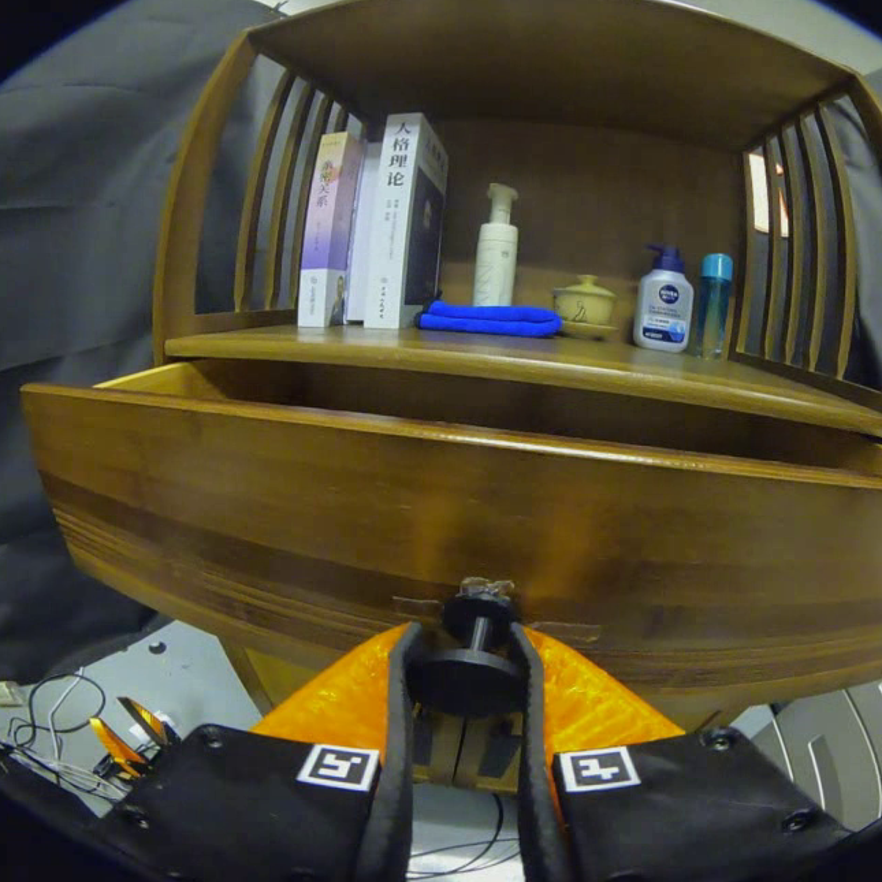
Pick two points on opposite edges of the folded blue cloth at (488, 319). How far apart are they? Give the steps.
True span ≈ 12.9 cm
Endpoints: (420, 315), (561, 324)
Apparent span = √((561 − 420)² + (324 − 315)²) = 141 px
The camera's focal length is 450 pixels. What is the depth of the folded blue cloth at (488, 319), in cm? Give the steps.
Distance = focal length × true span / apparent span = 450 × 12.9 / 141 = 41.2 cm
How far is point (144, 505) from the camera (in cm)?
15.7
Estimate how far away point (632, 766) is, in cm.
6.1
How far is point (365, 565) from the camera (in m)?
0.153
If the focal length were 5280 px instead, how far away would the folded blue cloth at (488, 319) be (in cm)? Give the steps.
Distance = focal length × true span / apparent span = 5280 × 12.9 / 141 = 483.1 cm
